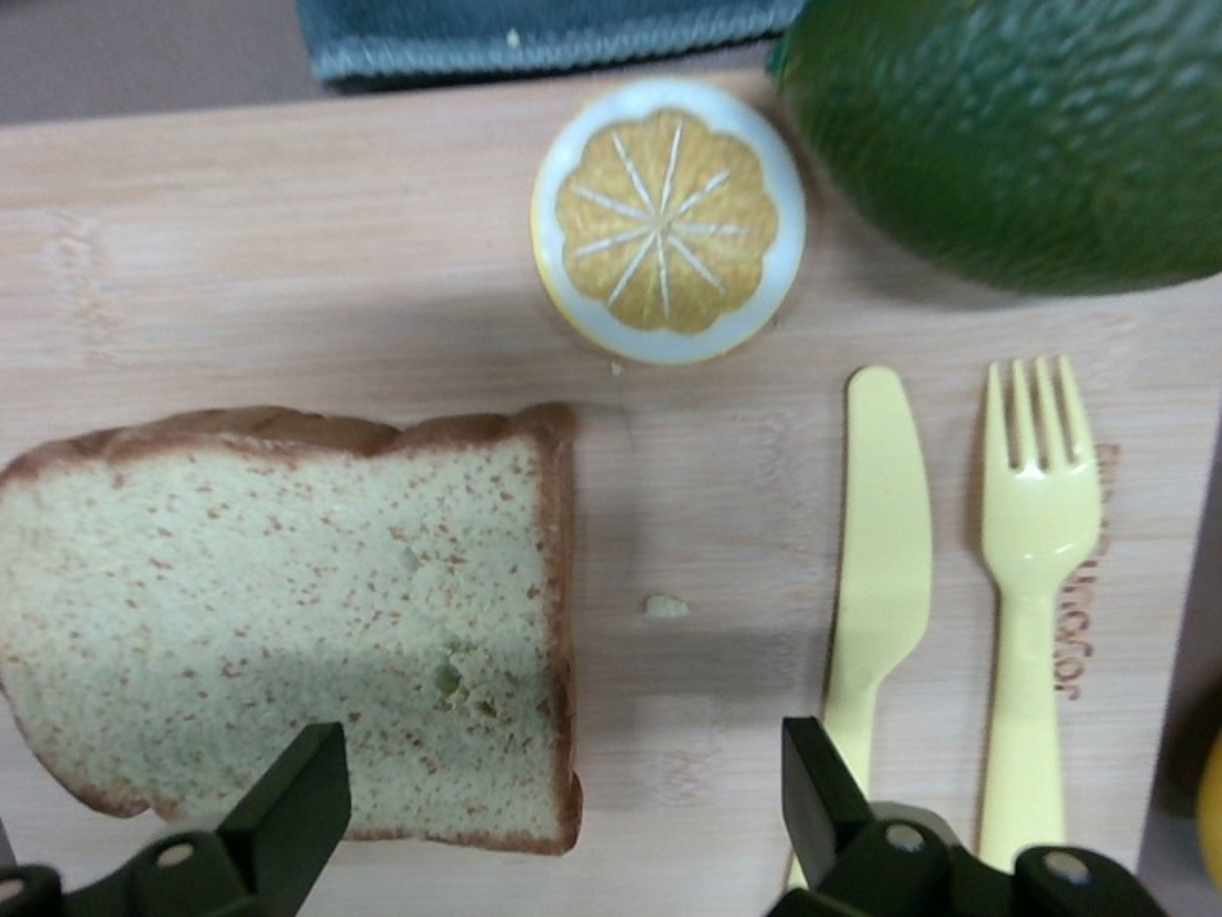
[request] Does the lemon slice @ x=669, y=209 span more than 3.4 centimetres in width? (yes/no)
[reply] Yes
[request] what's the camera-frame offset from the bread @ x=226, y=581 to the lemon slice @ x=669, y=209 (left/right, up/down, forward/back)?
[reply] Right: 10.2 centimetres, up: 8.1 centimetres, back: 1.6 centimetres
